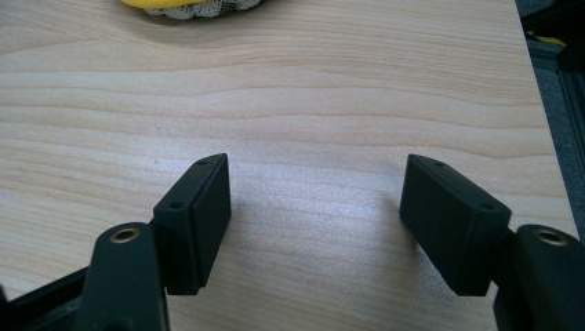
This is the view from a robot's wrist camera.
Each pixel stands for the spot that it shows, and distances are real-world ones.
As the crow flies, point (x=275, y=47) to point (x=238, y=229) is 0.092 m.
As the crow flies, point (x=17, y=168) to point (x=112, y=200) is 0.043 m.
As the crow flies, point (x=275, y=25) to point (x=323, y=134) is 0.072 m.
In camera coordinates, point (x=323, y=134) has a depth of 0.123 m.
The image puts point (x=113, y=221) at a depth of 0.105 m.
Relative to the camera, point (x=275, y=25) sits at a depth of 0.156 m.
